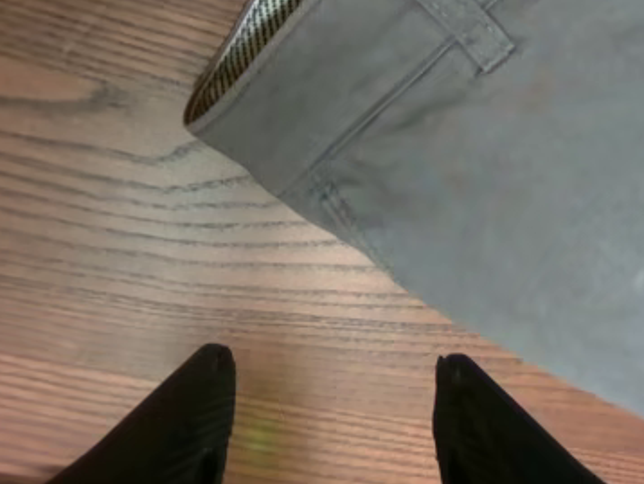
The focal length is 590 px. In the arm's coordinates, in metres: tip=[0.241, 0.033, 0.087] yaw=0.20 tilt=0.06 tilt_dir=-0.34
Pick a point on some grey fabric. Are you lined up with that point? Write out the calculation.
Grey fabric: pixel (630, 195)
Going straight down, the gripper lands at: (320, 128)
Offset right in the image ≈ 0.106 m
Offset up in the image ≈ -0.026 m
Image right, in the arm's axes = (cos(yaw), sin(yaw)) = (cos(0.20), sin(0.20)) = (0.980, 0.199)
Image up, in the arm's axes = (-sin(yaw), cos(yaw)) = (-0.199, 0.980)
Move = offset right × image right + offset up × image up = 0.106 × (0.980, 0.199) + (-0.026) × (-0.199, 0.980) = (0.109, -0.004) m
Target = tip + move = (0.241, 0.033) + (0.109, -0.004) = (0.350, 0.029) m
Length of the move = √(0.109² + (-0.004)²) = 0.109 m
Lined up (within 0.02 m)? 0.109 ≥ 0.02, so no
